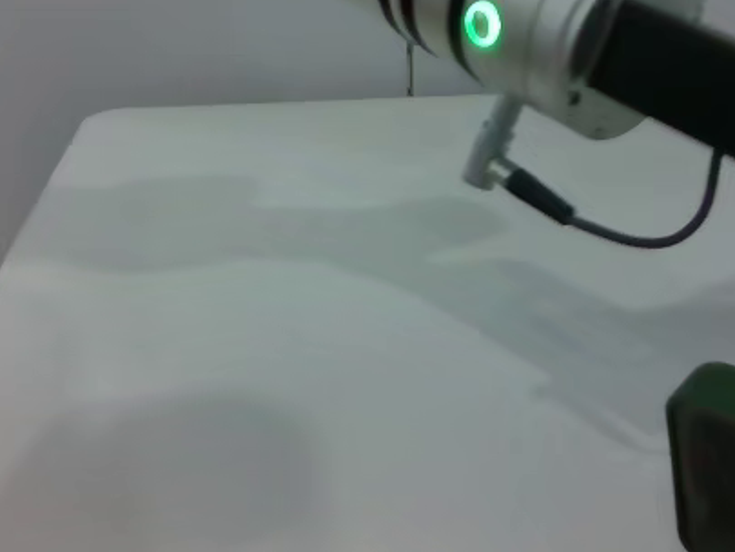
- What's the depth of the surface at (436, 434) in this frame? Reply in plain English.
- Close to 40.0 cm.
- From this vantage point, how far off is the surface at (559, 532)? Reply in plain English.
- It's roughly 35.2 cm from the lens.
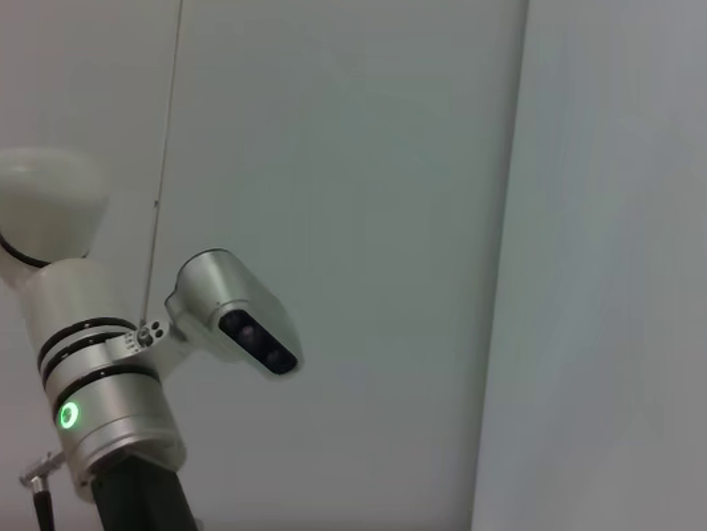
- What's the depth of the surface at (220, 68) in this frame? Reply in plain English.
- Close to 78.6 cm.
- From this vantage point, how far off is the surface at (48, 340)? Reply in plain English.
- It's roughly 44.0 cm from the lens.
